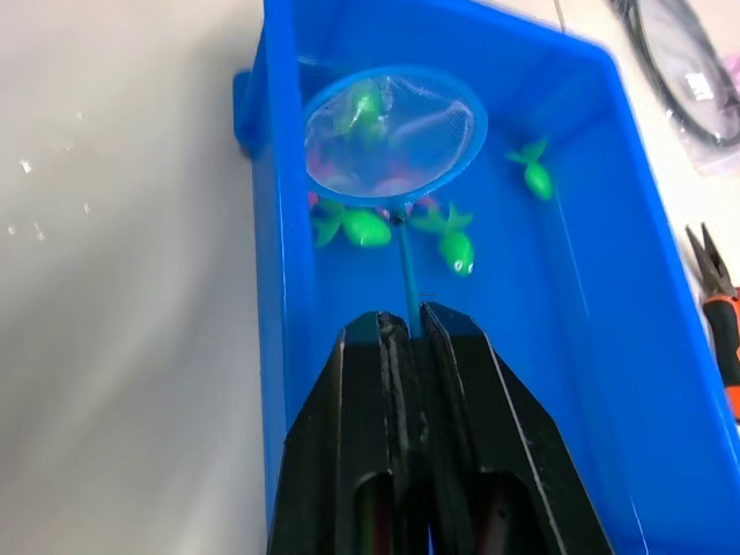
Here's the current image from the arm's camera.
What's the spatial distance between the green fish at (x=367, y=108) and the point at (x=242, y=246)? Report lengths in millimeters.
89 millimetres.
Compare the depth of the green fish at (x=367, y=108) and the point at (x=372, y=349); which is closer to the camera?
The point at (x=372, y=349).
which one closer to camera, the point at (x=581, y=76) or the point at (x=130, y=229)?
The point at (x=130, y=229).
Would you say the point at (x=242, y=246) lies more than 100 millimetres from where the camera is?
Yep.
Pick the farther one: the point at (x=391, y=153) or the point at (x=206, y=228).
The point at (x=206, y=228).
